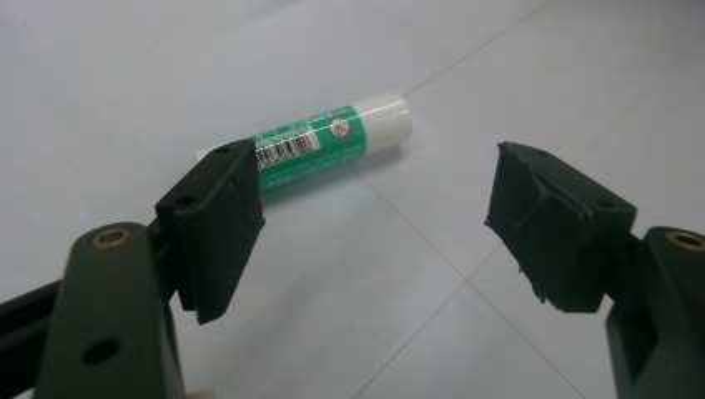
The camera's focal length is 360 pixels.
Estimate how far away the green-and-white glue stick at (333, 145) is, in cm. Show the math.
Real size ≈ 2.3 cm
Edge pixels: (323, 114), (339, 163)
Size in pixels = √((339 - 323)² + (163 - 114)²) = 52 px
Distance from the camera = focal length · real size / size in pixels = 360 · 2.3 / 52 = 15.9 cm
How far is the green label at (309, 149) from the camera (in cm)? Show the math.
Real size ≈ 2.3 cm
Edge pixels: (300, 122), (317, 172)
Size in pixels = √((317 - 300)² + (172 - 122)²) = 53 px
Distance from the camera = focal length · real size / size in pixels = 360 · 2.3 / 53 = 15.6 cm
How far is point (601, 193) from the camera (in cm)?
7.9
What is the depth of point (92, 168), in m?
0.16
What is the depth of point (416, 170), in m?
0.18
